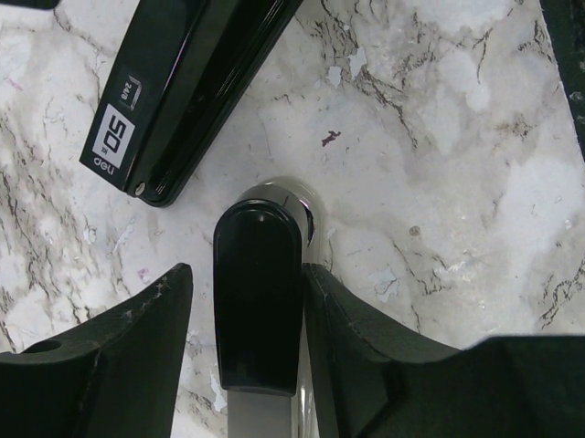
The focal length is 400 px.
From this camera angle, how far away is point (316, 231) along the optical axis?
0.572 ft

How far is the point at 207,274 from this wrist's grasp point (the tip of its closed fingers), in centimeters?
3.9

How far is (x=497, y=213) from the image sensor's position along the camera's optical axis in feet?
0.55

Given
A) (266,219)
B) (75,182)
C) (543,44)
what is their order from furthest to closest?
(75,182)
(543,44)
(266,219)

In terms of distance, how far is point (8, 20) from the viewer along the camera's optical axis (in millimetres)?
182

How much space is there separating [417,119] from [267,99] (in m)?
0.06

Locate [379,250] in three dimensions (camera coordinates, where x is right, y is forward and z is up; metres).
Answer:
(0.037, 0.172, -0.014)

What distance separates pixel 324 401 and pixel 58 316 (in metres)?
0.15

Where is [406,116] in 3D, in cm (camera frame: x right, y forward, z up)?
(4.7, 16.9, 4.3)

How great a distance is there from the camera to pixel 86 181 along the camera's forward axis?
0.18 metres

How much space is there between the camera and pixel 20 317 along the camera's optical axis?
190 millimetres

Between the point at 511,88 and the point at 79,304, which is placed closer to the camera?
the point at 511,88

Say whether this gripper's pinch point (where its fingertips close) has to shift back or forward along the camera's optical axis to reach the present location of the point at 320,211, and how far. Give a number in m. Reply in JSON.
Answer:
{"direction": "forward", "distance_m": 0.026}

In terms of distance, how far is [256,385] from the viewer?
125 mm

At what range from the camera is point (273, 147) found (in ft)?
0.57

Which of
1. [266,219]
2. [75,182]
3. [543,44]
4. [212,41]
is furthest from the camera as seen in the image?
[75,182]

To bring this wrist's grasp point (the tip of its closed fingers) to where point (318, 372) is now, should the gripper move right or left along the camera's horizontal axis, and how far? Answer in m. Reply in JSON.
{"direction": "right", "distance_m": 0.024}

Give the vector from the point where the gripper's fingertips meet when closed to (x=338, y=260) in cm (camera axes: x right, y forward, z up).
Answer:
(3.6, 2.6, 0.2)

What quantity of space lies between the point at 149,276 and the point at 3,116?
0.355 ft

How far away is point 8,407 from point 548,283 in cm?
18.5

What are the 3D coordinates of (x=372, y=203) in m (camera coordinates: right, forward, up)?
(0.034, 0.172, 0.007)

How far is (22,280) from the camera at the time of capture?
18.9cm

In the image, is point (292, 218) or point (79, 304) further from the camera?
point (79, 304)

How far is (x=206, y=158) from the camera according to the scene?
177mm

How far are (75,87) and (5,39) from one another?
44 mm

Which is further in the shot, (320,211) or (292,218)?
(320,211)
